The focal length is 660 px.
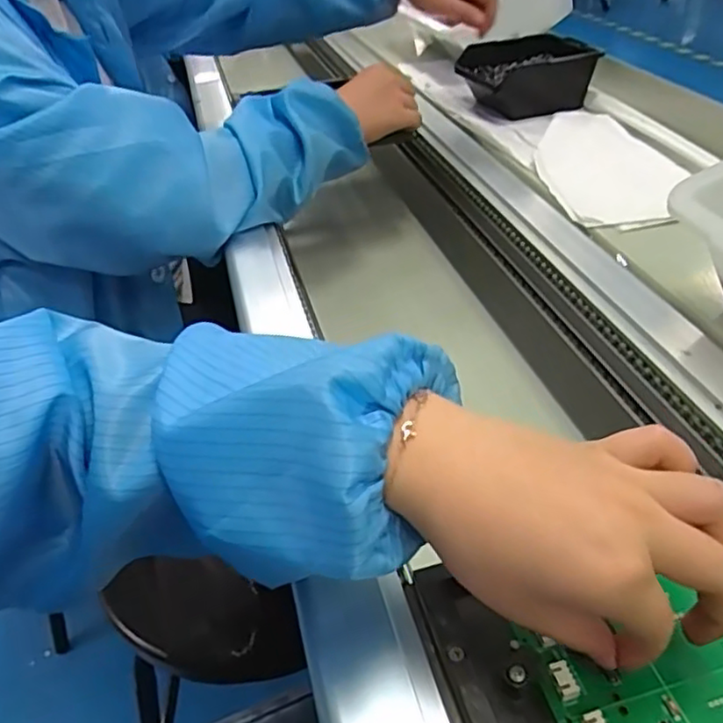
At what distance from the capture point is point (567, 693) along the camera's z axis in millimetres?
259

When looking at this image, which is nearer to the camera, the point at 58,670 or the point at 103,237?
the point at 103,237

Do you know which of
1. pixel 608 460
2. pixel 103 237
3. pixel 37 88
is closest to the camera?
pixel 608 460

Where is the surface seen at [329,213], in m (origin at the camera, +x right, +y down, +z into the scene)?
(-0.042, -0.196, 0.869)

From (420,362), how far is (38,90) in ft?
1.310

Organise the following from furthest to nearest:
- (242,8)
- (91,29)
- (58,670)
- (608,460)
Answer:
(58,670)
(242,8)
(91,29)
(608,460)

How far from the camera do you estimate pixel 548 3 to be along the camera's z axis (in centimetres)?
92.7

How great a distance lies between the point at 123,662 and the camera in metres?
1.158

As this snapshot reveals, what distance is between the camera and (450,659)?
268mm

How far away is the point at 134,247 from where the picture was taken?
1.846 feet

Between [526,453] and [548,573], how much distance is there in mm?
43

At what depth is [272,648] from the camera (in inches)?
21.16

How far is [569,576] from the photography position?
21.4 centimetres

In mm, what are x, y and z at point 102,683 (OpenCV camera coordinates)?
(-456, 565, 1152)

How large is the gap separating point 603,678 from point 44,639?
109.5 centimetres

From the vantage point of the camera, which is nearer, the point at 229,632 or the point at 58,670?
the point at 229,632

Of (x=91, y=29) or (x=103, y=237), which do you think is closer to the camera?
(x=103, y=237)

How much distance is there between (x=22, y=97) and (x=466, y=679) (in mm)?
480

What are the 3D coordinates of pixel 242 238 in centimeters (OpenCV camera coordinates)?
(-10.7, -11.1, 59.1)

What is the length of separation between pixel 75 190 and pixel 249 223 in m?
0.146

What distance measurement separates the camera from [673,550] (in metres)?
0.225

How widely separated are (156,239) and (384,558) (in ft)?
1.321

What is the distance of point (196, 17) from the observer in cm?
79.3
